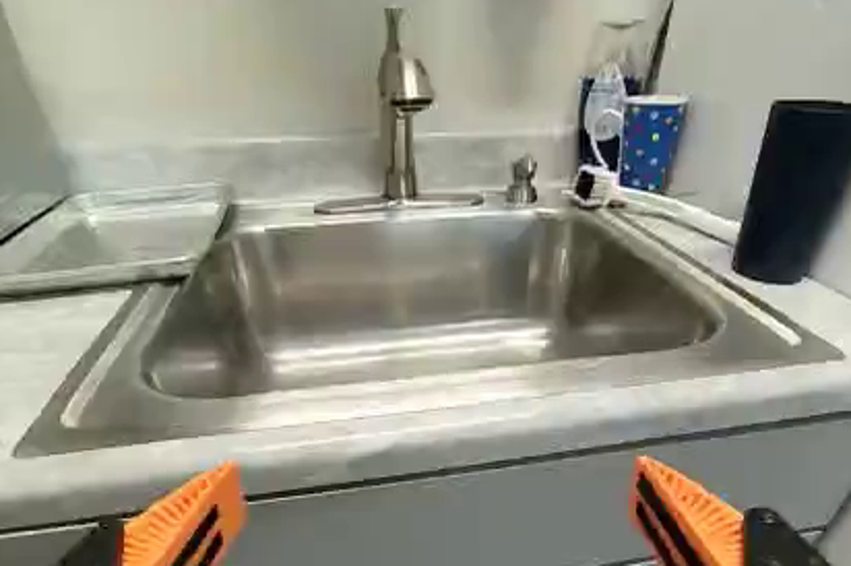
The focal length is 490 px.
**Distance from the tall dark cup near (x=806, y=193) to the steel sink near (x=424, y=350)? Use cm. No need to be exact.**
roughly 51 centimetres

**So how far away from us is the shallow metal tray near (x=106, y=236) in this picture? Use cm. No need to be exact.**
roughly 67 centimetres

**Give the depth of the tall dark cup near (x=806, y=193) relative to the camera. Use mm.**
roughly 472 millimetres

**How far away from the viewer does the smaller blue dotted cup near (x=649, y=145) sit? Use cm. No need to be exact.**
roughly 71 centimetres

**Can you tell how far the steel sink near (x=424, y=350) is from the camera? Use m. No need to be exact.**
roughly 0.78 metres

